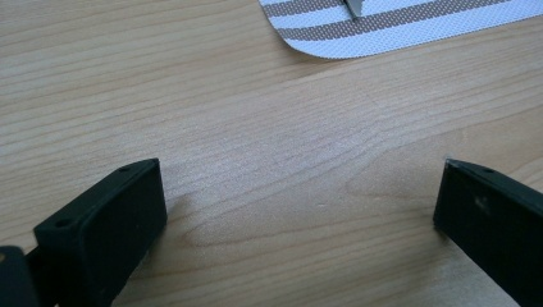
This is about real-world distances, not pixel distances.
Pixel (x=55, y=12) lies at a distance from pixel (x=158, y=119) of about 3.6 inches.
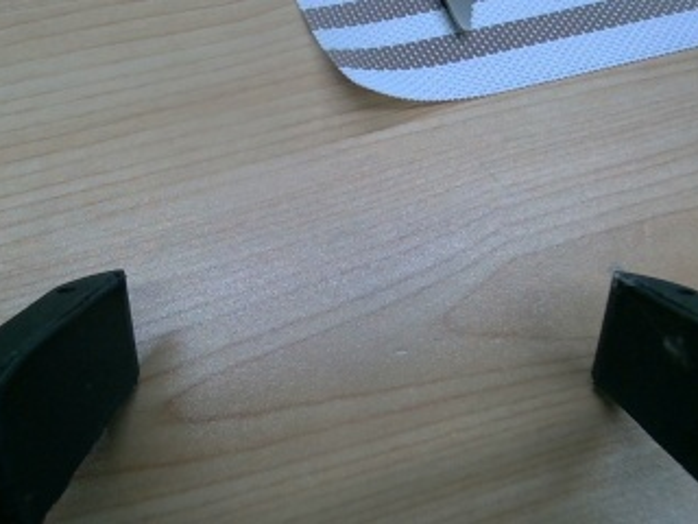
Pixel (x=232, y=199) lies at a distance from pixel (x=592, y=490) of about 3.7 inches.
